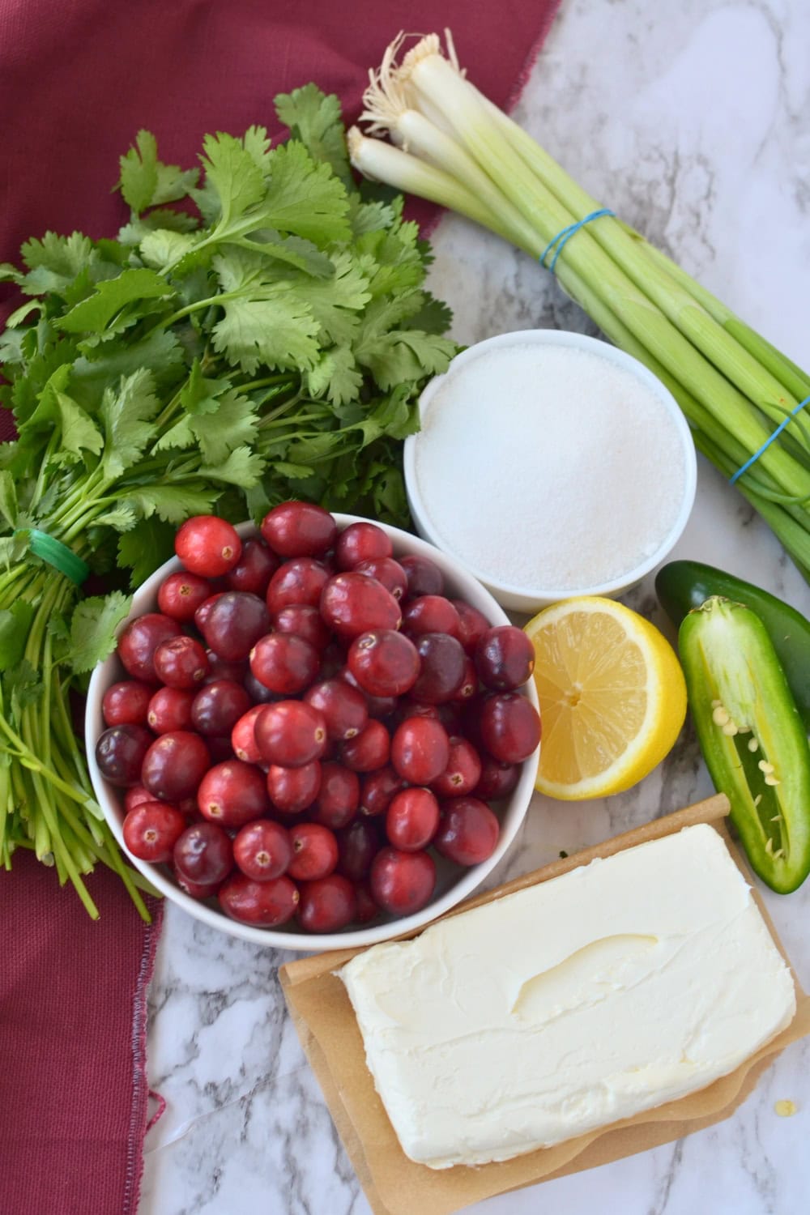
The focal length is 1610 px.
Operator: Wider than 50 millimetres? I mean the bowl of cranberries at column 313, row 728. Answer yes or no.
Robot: Yes.
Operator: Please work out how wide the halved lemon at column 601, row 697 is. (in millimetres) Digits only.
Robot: 58
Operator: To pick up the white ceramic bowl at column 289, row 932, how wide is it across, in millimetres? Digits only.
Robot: 118
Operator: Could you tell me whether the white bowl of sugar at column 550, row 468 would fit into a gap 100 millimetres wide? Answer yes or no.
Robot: Yes.
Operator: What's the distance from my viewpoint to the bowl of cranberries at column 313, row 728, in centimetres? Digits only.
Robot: 39.8
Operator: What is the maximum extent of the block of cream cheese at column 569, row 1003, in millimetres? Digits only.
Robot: 115
